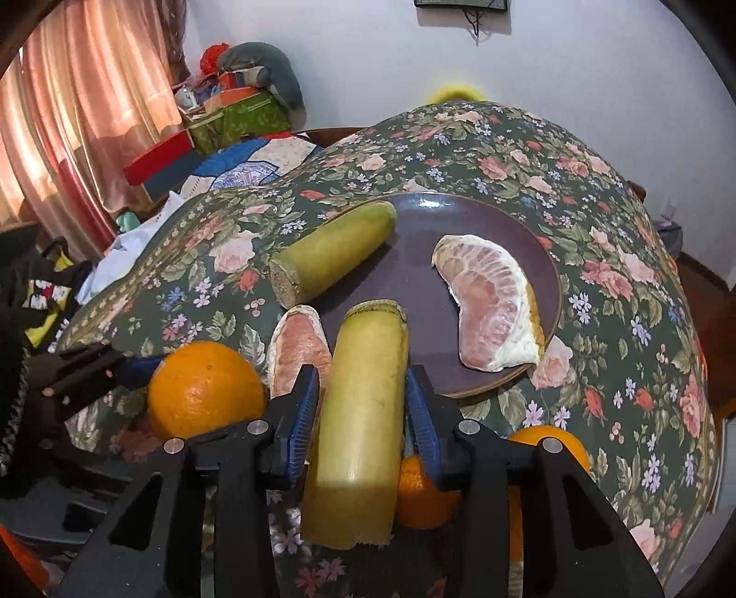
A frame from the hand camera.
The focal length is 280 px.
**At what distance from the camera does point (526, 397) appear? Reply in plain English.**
Judging by eye, point (526, 397) is 0.135 m from the camera.

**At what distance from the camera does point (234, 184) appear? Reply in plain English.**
Judging by eye, point (234, 184) is 0.760 m from the camera.

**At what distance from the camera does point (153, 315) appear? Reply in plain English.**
Judging by eye, point (153, 315) is 0.197 m from the camera.

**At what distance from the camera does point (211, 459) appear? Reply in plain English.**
Judging by eye, point (211, 459) is 0.063 m from the camera.

